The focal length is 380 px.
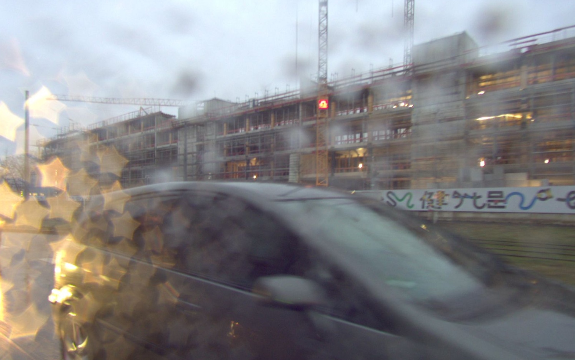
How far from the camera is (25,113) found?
28.6 metres

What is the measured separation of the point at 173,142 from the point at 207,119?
13.2 metres

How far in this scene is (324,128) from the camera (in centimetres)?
5570

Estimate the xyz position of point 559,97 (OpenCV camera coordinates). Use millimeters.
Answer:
(27596, -8128, 41766)

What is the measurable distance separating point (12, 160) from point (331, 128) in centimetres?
3695

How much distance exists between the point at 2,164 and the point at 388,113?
4098cm

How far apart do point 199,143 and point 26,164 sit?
42.7 m

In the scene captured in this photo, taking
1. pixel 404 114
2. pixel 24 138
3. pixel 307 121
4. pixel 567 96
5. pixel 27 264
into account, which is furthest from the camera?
pixel 307 121

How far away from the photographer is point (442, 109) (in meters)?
44.4

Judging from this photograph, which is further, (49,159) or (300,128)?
(300,128)

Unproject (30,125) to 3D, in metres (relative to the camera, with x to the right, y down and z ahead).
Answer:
(-20.11, -4.18, 28.83)

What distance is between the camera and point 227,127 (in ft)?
218

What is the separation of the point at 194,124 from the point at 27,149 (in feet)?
140

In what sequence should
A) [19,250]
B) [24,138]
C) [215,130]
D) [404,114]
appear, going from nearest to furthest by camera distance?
[19,250], [24,138], [404,114], [215,130]

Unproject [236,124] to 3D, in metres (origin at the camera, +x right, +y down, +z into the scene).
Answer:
(-9.62, -10.02, 71.97)

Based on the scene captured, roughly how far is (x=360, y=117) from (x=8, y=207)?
1567 inches

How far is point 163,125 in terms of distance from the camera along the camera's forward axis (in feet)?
256

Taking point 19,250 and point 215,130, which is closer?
point 19,250

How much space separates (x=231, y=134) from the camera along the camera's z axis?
65288mm

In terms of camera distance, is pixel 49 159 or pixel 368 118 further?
pixel 368 118

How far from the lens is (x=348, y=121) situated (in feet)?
171

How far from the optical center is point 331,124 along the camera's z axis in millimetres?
53199

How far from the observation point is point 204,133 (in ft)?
228
